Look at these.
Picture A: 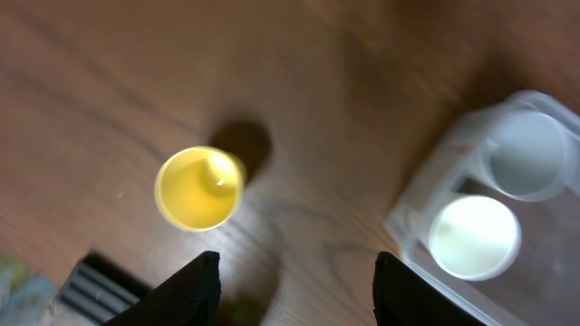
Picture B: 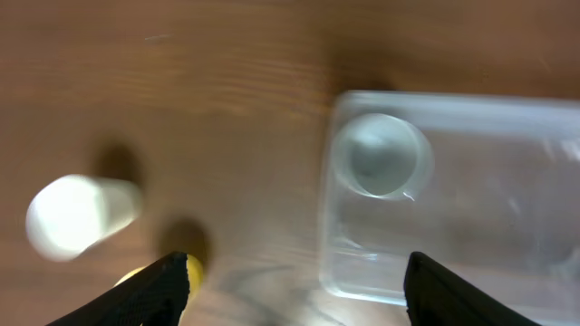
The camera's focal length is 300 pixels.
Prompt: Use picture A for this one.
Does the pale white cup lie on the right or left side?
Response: right

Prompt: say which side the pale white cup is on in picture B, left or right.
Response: left

